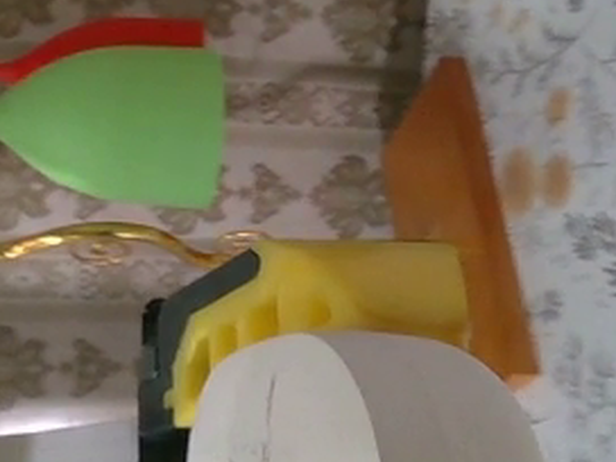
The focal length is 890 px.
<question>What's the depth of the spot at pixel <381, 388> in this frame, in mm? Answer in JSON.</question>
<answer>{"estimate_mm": 95}</answer>
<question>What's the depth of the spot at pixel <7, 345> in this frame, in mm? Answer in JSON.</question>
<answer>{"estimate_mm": 664}</answer>
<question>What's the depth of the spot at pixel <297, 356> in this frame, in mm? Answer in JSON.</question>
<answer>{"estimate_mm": 103}</answer>
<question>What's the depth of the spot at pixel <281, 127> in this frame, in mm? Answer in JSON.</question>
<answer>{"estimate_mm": 701}</answer>
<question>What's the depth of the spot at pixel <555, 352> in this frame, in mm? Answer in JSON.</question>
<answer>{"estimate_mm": 466}</answer>
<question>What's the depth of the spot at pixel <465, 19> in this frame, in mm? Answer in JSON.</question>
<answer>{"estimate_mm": 577}</answer>
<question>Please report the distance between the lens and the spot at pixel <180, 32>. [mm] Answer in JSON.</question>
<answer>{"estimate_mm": 507}</answer>
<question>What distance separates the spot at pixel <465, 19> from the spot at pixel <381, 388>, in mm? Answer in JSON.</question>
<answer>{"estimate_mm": 515}</answer>
